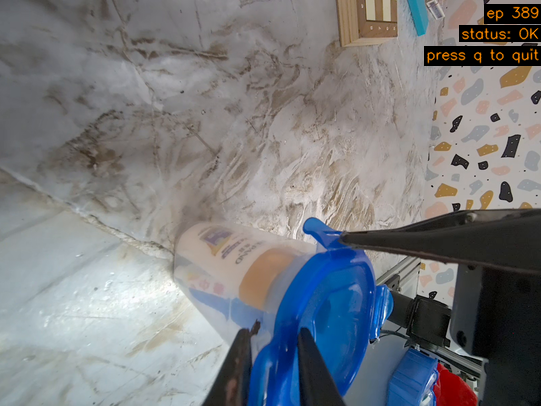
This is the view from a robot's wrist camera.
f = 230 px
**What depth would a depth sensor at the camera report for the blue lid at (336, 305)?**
11.9 centimeters

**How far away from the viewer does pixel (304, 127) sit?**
29.1 centimeters

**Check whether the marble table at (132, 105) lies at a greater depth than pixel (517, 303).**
yes

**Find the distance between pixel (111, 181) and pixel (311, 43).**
26.0 centimeters

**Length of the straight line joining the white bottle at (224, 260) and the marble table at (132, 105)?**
12.4 centimeters

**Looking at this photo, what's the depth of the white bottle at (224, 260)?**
14.6 centimeters

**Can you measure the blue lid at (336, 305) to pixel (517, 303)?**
8.7 centimeters

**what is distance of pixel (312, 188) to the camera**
31.7 centimeters

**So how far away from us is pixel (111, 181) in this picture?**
16.6 centimeters

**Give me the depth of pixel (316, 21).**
28.5 centimeters

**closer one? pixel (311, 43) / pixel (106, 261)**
pixel (106, 261)

